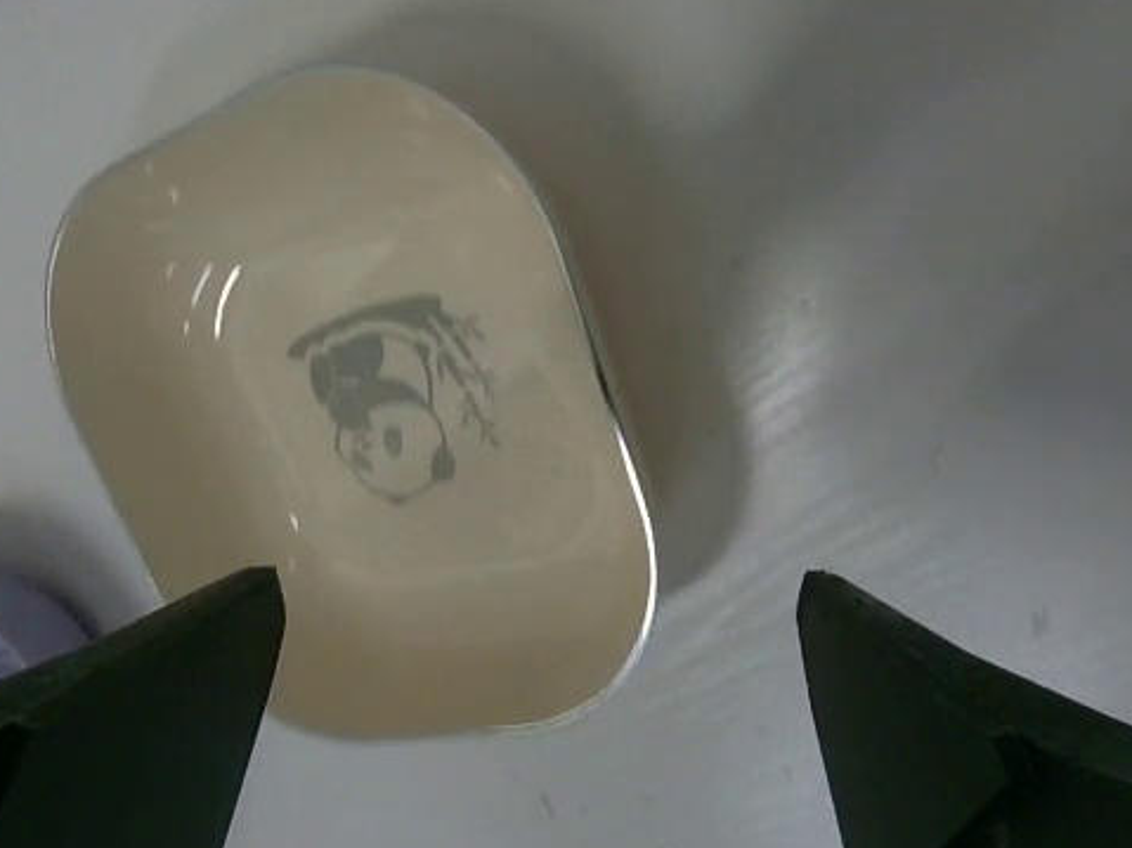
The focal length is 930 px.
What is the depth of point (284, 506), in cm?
26.3
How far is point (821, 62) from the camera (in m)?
0.168
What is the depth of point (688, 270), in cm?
19.1
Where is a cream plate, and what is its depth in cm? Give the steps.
Location: (327, 367)
Edges: (237, 98), (448, 730)
Size in pixels = sqrt((448 - 237)**2 + (730 - 98)**2) = 666 px
Real size ~ 15.5 cm
Distance = focal length * real size / size in pixels = 930 * 15.5 / 666 = 21.6 cm
